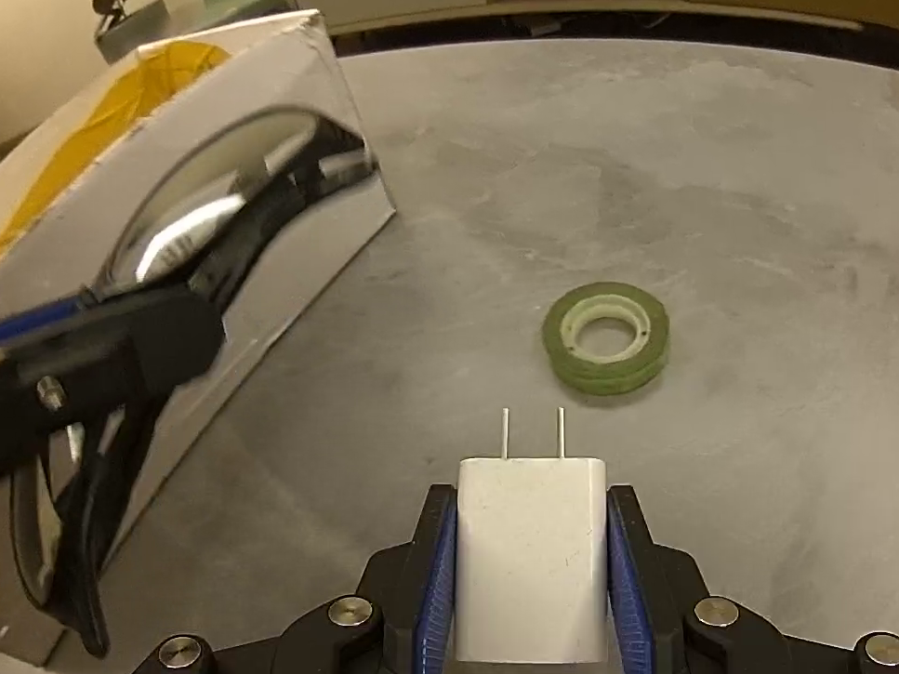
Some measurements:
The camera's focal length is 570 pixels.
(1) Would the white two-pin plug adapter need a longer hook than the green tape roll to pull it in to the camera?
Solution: no
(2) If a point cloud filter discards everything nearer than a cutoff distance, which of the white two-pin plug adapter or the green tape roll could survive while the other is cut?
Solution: the green tape roll
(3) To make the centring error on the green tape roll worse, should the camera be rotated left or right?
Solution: left
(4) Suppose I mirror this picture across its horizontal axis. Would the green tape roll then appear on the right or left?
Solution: right
